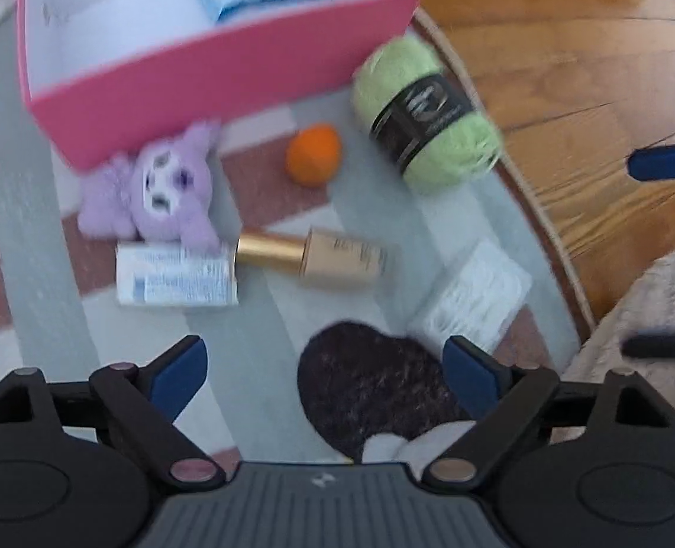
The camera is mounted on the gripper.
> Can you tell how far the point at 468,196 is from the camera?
around 0.364 m
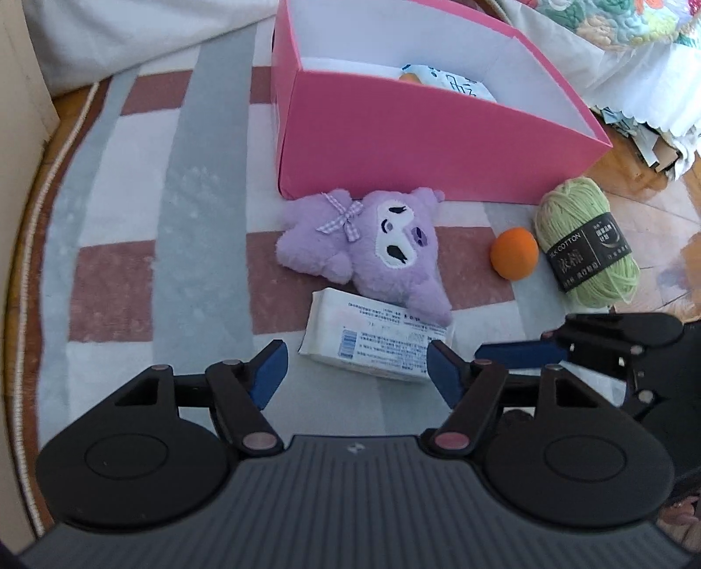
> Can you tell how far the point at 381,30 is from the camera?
around 0.287 m
